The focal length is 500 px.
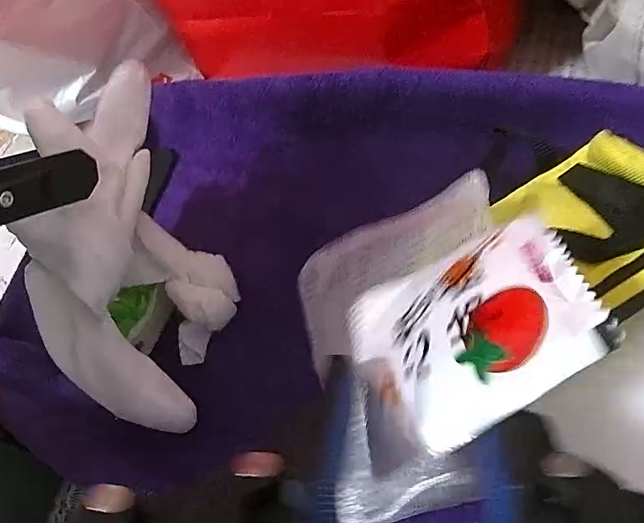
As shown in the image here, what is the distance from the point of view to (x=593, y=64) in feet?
0.686

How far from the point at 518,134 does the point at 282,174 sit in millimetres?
120

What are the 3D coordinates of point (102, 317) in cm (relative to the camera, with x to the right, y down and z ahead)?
(-8.5, 2.1, 17.8)

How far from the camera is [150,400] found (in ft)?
0.587

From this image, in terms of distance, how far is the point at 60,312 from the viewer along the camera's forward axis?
17.1 cm

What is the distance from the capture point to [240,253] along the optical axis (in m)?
0.237

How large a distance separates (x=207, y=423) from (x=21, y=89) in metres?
0.298

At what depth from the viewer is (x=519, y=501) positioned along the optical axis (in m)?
0.072

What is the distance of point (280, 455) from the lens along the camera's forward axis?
0.089 meters

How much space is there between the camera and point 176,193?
0.277 metres

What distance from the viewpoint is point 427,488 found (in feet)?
0.385

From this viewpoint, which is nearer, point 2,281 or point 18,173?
point 18,173

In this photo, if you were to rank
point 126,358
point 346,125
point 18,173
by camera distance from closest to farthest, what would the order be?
1. point 18,173
2. point 126,358
3. point 346,125

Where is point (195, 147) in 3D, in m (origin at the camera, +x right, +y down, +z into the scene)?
(-0.077, -0.067, 0.287)

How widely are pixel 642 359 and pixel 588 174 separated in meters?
0.069

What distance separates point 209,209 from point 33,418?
0.141 metres

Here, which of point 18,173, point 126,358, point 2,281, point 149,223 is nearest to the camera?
point 18,173

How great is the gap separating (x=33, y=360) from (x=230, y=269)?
0.124 metres

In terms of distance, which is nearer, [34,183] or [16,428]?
[34,183]

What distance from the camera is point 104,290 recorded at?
17.8 cm

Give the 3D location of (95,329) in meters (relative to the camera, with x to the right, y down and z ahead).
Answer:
(-0.088, 0.026, 0.176)

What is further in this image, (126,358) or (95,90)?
(95,90)

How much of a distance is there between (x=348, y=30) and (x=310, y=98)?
45mm
